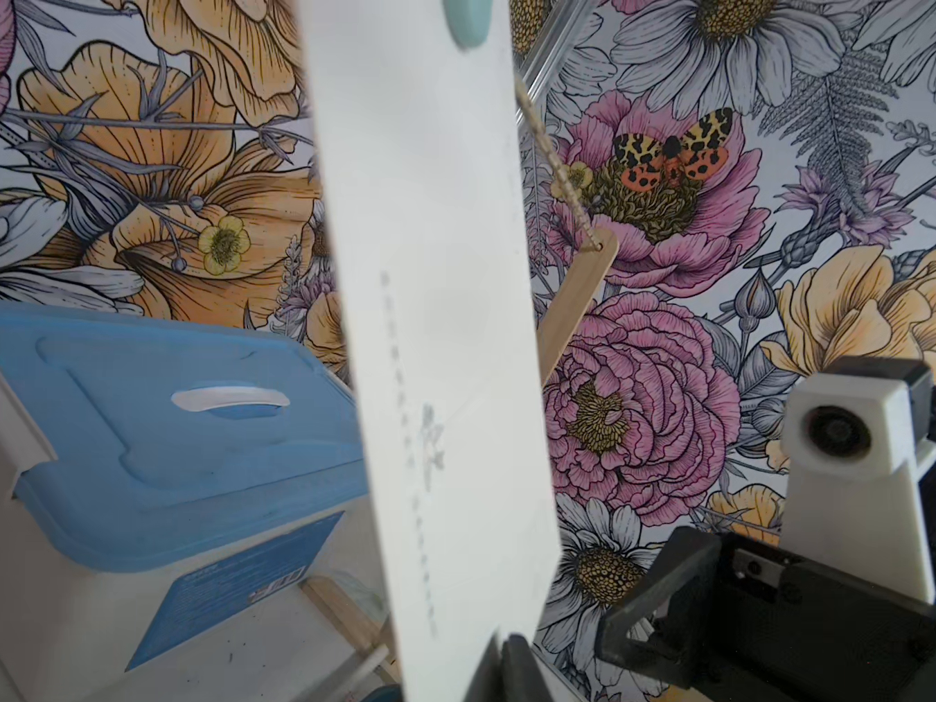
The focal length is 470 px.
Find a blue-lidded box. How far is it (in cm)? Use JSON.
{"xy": [155, 472], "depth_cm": 29.8}
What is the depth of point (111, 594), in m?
0.276
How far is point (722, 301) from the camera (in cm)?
64.9
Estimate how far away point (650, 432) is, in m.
0.692
